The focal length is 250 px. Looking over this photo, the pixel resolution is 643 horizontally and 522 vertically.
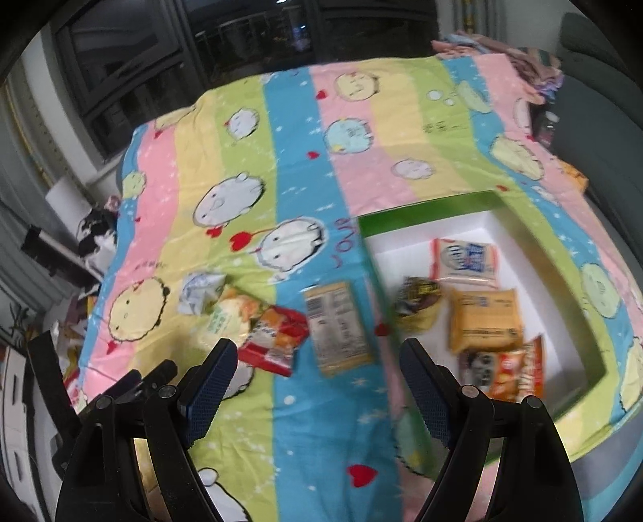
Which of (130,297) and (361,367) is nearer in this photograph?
(361,367)

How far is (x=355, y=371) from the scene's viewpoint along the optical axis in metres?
0.235

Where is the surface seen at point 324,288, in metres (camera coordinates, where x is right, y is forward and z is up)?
(0.005, 0.285, -0.015)

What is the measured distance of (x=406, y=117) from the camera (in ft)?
1.505

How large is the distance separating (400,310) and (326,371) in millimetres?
91

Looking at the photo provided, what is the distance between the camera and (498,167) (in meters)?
0.398

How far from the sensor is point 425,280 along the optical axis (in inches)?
8.72

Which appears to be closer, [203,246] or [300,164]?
[203,246]

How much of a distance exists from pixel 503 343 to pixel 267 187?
0.466 m

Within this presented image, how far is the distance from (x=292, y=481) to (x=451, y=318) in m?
0.235

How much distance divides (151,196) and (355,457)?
0.648m

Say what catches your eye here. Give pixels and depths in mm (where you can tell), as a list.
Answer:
- white crumpled packet [200,290]: 279 mm
- dark-yellow wrapper [418,301]: 213 mm
- orange-yellow packet [486,319]: 204 mm
- pale yellow packet [228,317]: 273 mm
- grey sofa [603,100]
- green box [422,209]: 269 mm

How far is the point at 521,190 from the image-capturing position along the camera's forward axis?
1.131 feet

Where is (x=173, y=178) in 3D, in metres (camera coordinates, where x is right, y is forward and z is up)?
(-0.352, 0.489, 0.232)

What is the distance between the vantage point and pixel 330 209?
390 mm

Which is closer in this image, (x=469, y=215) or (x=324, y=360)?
(x=324, y=360)

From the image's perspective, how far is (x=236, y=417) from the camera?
0.224 meters

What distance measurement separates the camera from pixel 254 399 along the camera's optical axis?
0.772 ft
